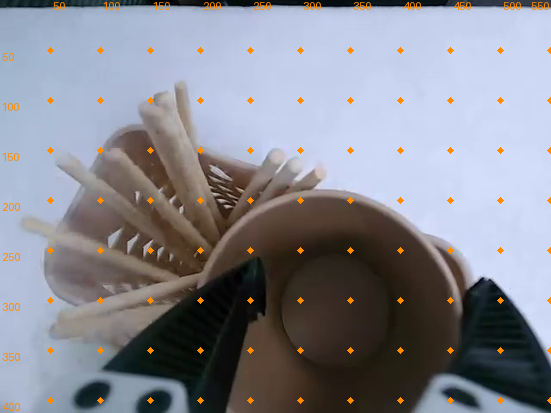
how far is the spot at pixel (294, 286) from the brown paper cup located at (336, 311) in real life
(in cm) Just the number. 2.4
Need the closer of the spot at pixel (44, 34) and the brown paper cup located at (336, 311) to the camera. brown paper cup located at (336, 311)
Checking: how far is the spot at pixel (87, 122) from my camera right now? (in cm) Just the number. 34.1
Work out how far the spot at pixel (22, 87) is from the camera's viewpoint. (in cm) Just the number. 35.8
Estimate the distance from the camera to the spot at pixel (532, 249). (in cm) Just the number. 27.4
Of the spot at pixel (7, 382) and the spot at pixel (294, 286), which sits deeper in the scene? spot at pixel (7, 382)
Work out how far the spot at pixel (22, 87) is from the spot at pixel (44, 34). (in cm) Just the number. 5.5
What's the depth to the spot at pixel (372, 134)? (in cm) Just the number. 30.6
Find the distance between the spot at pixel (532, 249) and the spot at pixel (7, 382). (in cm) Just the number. 41.0
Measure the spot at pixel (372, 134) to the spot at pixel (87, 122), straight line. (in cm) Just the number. 24.4
